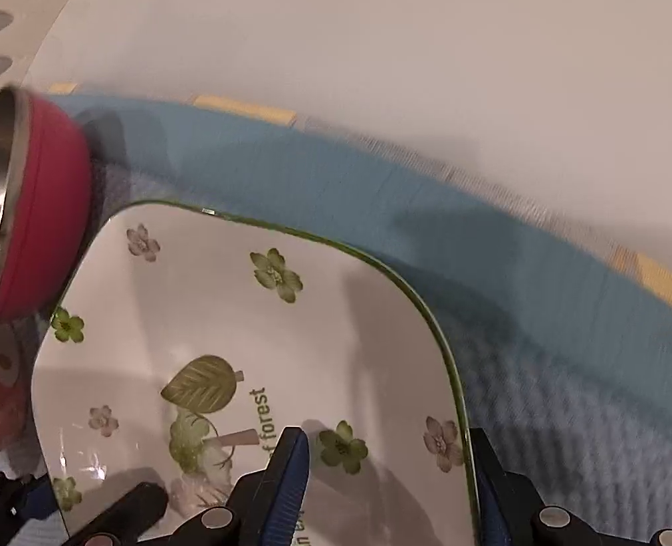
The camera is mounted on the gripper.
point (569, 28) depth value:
0.12m
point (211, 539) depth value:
0.06m
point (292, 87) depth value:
0.16m
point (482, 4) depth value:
0.14m
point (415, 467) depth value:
0.10m
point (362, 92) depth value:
0.15m
